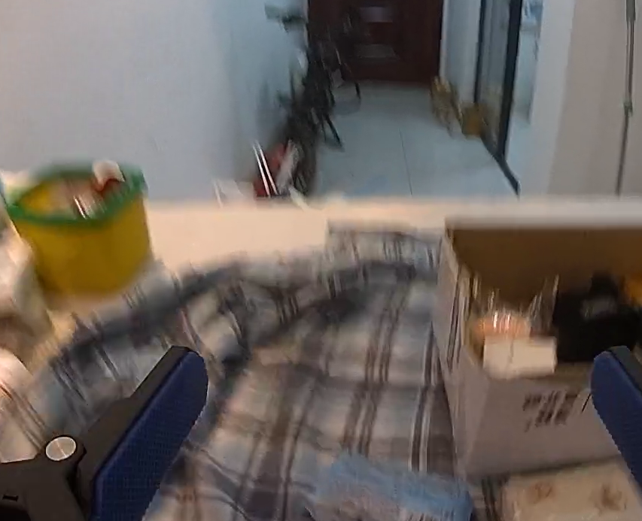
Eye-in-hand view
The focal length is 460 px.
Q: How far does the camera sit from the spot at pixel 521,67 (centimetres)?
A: 220.3 cm.
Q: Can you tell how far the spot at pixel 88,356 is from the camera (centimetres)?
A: 28.3 cm.
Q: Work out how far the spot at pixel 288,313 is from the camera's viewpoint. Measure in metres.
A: 0.352 m.
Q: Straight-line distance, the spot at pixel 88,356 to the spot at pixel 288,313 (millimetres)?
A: 154 mm.
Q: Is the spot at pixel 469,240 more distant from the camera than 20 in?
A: No.
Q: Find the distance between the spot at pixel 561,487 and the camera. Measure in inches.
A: 7.7 in.
